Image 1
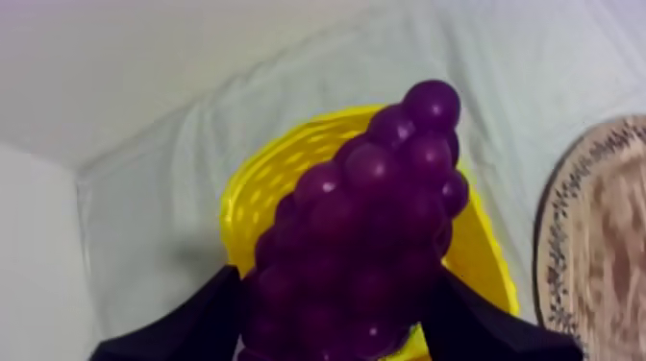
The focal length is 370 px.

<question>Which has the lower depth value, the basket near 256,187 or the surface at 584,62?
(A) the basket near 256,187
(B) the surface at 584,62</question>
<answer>A</answer>
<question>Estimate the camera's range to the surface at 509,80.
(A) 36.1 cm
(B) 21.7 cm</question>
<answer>A</answer>
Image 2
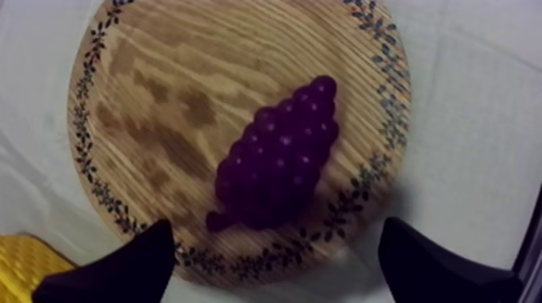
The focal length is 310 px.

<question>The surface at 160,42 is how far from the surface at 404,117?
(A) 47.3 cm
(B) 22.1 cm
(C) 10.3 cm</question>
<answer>B</answer>
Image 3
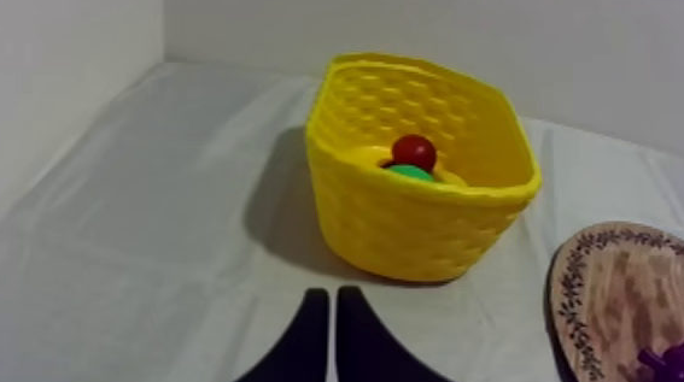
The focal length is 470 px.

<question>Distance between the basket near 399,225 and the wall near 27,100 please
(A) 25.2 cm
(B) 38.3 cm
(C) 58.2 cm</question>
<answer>B</answer>
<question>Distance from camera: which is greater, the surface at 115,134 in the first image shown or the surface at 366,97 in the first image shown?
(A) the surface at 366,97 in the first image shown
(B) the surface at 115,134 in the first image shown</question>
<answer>B</answer>
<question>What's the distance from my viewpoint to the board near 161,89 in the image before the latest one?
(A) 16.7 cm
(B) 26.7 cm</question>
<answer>B</answer>
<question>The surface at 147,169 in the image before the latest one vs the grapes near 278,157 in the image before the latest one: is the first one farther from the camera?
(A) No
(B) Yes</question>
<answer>B</answer>
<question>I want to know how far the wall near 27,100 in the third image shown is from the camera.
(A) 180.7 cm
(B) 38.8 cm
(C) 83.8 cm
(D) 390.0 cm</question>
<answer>B</answer>
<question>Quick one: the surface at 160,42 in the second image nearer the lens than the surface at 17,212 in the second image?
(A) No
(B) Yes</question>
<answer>B</answer>
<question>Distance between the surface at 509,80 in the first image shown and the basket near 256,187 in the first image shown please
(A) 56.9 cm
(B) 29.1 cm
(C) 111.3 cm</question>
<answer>B</answer>
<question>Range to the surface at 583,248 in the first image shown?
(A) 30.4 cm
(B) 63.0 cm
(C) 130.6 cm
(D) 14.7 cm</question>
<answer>A</answer>
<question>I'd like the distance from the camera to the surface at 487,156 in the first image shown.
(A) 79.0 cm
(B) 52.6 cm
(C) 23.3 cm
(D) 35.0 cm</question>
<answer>D</answer>
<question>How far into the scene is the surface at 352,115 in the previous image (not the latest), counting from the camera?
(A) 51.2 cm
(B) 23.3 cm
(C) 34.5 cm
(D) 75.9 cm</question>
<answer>B</answer>
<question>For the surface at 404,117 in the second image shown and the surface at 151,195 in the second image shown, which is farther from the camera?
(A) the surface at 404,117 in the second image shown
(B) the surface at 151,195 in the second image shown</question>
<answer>B</answer>
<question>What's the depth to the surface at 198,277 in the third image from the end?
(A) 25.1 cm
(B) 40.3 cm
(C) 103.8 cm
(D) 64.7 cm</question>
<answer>B</answer>
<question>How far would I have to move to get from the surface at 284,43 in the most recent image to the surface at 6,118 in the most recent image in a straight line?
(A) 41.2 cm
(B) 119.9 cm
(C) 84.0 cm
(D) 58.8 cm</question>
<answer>A</answer>
